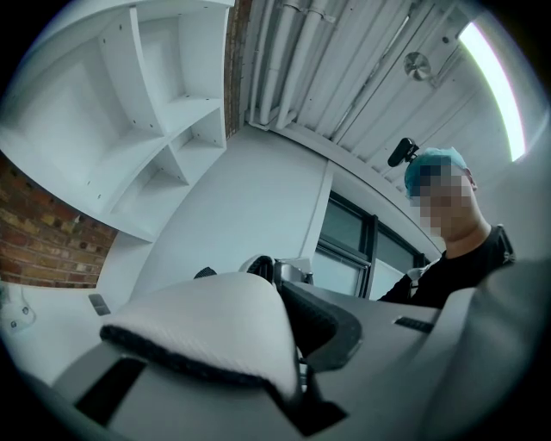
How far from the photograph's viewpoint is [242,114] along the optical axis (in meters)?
1.117

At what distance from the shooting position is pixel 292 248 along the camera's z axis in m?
0.920

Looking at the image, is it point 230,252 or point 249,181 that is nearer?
point 230,252

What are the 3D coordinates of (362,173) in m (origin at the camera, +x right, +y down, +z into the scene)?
(0.976, -0.528, 1.276)

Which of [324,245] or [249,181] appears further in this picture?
[324,245]

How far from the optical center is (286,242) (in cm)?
92.3

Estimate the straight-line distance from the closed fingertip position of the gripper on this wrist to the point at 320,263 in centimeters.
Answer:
132.3

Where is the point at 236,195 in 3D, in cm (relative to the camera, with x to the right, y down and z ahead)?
(-29.9, -18.3, 95.4)

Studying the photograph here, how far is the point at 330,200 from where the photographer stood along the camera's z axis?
1.622 meters

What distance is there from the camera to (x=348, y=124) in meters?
1.080

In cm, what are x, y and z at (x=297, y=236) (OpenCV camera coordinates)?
(16.1, 12.3, 96.0)

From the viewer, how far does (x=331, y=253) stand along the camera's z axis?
127.4cm

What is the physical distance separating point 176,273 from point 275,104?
1.756 m

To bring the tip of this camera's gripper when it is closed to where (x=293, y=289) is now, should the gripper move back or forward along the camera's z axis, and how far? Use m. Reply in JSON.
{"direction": "back", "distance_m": 0.022}

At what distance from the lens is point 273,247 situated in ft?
2.917

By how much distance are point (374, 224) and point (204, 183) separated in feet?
6.760

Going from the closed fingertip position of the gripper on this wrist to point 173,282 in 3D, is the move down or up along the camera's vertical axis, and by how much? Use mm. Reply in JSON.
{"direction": "down", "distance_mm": 344}

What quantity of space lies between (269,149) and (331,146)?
688 mm

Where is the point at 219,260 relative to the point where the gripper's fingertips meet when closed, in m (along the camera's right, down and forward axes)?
(-0.367, 0.207, 0.669)

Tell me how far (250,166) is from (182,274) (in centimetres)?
97.5

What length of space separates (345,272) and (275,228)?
3.376ft

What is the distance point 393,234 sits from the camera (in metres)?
1.724

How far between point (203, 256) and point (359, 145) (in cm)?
185.2

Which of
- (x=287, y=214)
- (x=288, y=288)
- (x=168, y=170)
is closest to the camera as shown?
(x=288, y=288)

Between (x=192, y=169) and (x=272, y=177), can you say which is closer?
(x=192, y=169)

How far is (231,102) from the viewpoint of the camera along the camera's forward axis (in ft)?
2.794

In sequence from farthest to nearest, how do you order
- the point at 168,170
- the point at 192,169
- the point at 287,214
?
1. the point at 287,214
2. the point at 192,169
3. the point at 168,170
